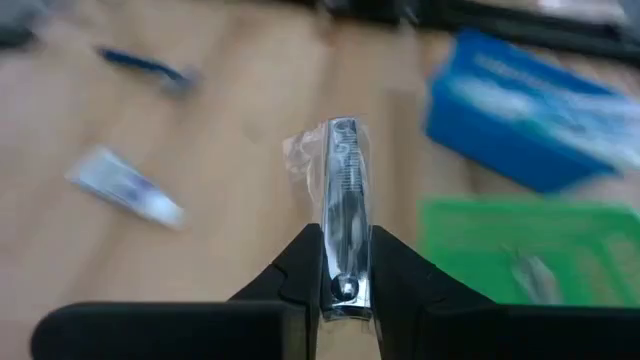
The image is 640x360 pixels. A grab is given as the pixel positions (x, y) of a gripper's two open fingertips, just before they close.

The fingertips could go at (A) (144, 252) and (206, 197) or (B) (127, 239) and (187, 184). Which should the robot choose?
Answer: B

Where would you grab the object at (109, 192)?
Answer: [[113, 225], [160, 165]]

